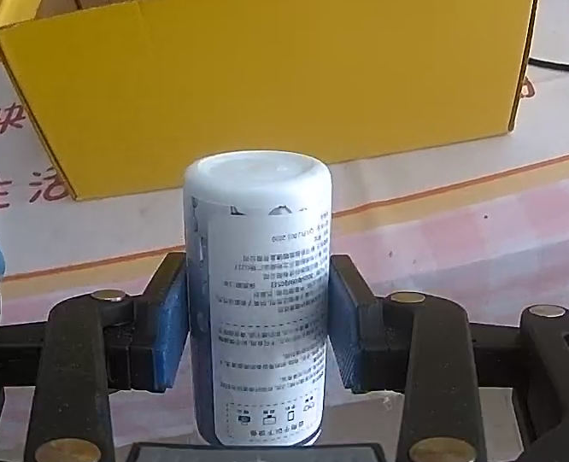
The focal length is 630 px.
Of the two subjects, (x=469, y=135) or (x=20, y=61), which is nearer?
(x=20, y=61)

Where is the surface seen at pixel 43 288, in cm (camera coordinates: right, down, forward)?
(-12.0, 3.2, 30.7)

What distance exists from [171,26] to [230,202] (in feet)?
0.503

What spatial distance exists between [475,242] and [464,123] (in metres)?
0.065

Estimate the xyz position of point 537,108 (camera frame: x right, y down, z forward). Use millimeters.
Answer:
(147, -66, 344)

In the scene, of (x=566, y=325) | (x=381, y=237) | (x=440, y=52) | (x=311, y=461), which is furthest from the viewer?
(x=381, y=237)

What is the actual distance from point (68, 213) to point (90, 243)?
0.087 feet

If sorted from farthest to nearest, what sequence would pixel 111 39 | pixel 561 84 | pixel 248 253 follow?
pixel 561 84 → pixel 111 39 → pixel 248 253

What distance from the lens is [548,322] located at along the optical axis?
89 mm

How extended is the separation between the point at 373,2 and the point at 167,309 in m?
0.185

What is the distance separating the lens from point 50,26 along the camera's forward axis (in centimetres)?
24.1

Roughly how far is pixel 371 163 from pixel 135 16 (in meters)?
0.148

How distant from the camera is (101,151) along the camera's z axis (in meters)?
0.306

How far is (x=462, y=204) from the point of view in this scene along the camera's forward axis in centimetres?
31.4

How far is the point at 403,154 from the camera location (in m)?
0.335

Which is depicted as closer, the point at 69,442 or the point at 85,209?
the point at 69,442

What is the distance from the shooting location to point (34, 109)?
0.912 ft

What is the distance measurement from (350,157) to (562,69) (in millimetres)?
152

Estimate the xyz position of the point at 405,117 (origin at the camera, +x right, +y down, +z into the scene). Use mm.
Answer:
(61, -56, 312)

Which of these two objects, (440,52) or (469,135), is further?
(469,135)

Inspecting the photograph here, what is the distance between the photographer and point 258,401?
127 millimetres

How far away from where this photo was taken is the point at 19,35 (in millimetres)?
242

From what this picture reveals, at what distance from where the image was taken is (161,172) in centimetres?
32.5
